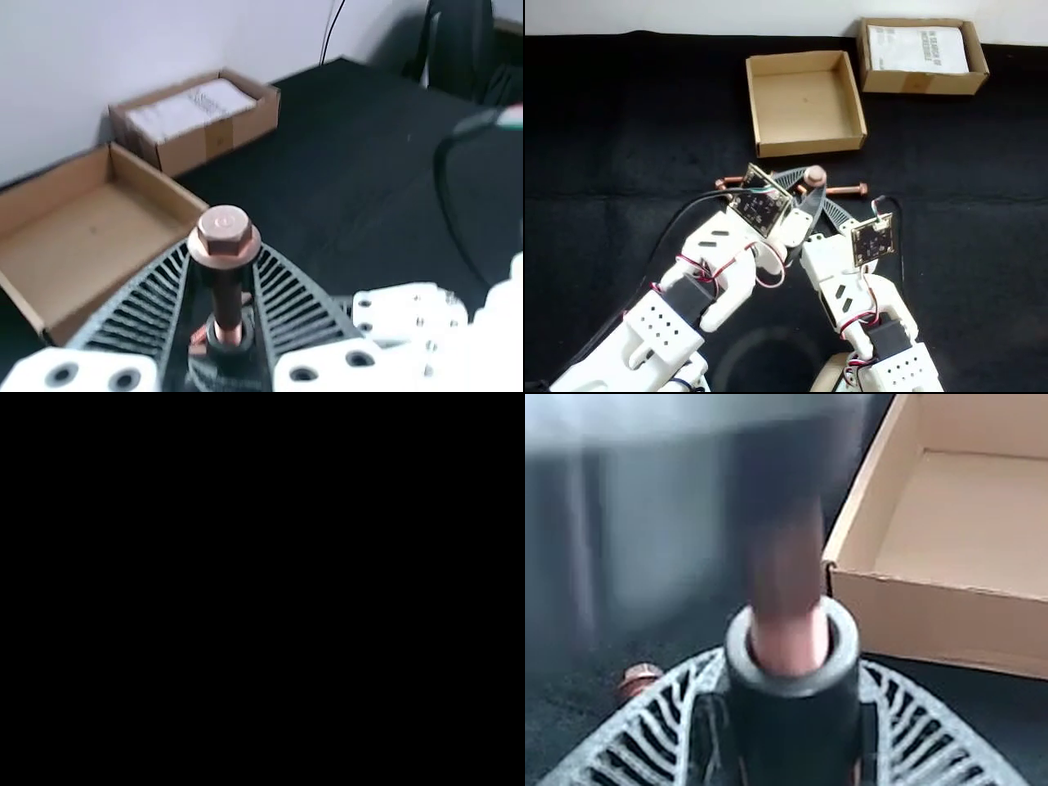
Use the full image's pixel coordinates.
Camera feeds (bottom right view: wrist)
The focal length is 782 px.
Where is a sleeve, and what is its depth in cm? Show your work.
Pixel: (790, 740)
Endpoints: (728, 723), (862, 715)
Span in the image = √((862 − 728)² + (723 − 715)²) = 134 px
Physical span ≈ 2.0 cm
Distance from the camera = focal length × physical span ÷ span in the image = 782 × 2.0 ÷ 134 = 11.7 cm
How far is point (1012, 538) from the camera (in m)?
0.346
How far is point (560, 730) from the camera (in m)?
0.284
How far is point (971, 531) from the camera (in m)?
0.352
